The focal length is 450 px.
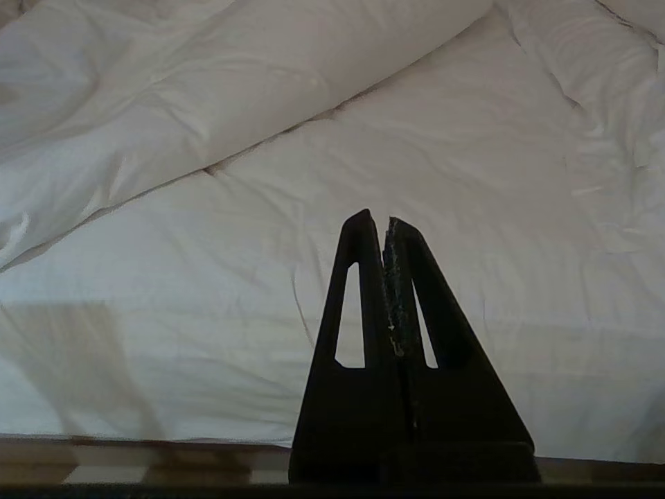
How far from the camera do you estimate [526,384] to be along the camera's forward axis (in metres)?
0.40

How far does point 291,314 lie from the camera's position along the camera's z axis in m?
0.41

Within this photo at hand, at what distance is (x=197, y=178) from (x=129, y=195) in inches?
2.85

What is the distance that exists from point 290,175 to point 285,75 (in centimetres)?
13.1

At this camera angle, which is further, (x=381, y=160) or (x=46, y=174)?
(x=381, y=160)

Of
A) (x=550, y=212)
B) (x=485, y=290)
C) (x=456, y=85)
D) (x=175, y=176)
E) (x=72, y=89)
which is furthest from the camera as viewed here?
(x=456, y=85)

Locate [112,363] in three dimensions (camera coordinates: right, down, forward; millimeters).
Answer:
(-216, 112, 447)

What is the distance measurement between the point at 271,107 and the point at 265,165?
7.3 cm

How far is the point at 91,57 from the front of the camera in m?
0.60

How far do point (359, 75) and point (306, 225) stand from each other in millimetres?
279

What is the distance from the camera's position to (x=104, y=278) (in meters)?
0.43

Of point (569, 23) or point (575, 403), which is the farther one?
point (569, 23)

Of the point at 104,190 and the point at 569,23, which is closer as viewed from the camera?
the point at 104,190

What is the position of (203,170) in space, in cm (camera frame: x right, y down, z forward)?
(-14.9, -9.0, 52.0)

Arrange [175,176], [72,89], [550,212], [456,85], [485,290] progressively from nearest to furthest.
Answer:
[485,290], [550,212], [175,176], [72,89], [456,85]

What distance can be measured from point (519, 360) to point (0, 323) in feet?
1.62

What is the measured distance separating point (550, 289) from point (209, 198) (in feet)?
1.15

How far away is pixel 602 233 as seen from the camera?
0.42 metres

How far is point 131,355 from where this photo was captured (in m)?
0.44

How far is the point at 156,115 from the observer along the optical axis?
0.48 metres

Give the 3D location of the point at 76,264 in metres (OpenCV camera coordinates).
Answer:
(-0.247, 0.014, 0.439)

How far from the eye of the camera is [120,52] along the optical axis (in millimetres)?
632

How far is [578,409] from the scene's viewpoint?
1.331 feet
